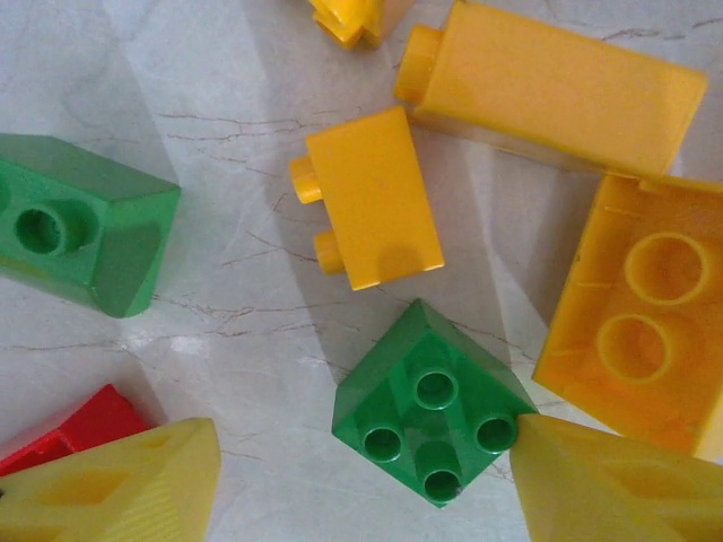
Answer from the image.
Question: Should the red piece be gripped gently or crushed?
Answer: Gently

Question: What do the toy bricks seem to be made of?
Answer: Plastic

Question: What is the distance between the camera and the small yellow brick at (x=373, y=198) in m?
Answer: 0.084 m

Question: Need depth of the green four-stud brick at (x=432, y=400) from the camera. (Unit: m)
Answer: 0.087 m

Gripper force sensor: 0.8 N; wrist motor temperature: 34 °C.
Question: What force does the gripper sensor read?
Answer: The gripper force sensor reads 0.8 N.

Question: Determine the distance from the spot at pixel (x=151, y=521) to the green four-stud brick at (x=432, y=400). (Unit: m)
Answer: 0.052 m

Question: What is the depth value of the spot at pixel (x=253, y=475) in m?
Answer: 0.119 m

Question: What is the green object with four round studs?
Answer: Brick

